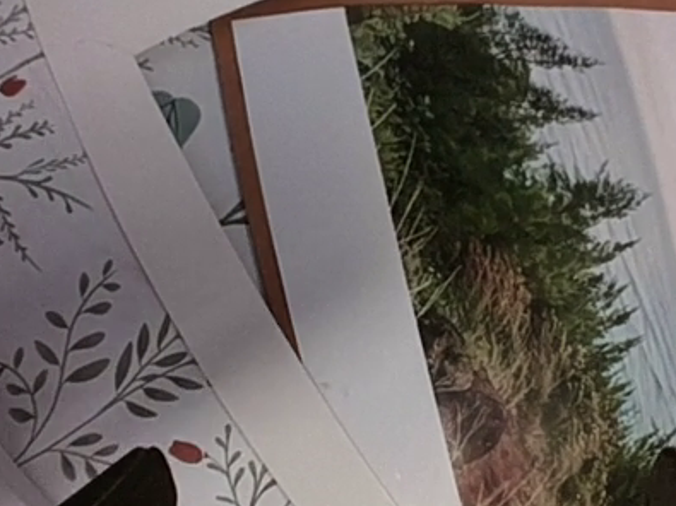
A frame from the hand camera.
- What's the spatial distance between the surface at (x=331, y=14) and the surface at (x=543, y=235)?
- 0.10 metres
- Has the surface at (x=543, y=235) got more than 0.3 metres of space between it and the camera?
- no
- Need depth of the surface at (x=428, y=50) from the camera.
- 0.19 metres
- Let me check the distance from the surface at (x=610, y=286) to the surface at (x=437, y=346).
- 0.08 metres
